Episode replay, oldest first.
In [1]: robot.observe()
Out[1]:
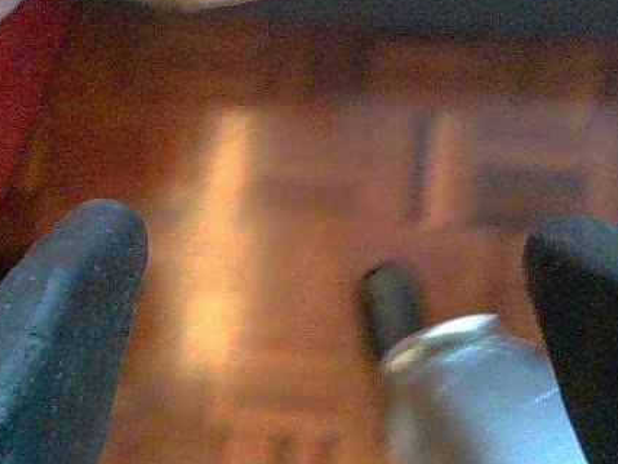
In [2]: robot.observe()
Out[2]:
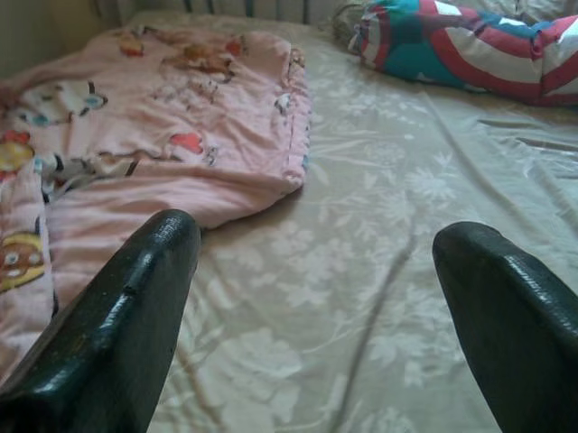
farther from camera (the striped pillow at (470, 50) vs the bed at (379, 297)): The striped pillow
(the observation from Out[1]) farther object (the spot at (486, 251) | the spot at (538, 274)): The spot at (486, 251)
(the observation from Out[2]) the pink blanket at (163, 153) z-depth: 62cm
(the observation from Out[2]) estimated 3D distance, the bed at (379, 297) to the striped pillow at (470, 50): 77cm
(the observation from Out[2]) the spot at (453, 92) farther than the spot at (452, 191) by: 31cm
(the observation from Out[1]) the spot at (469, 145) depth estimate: 66cm
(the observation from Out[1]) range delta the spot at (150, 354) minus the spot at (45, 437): 63cm
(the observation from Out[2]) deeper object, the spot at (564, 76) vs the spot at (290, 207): The spot at (564, 76)
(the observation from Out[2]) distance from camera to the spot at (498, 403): 7cm
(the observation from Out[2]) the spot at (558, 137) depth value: 83cm
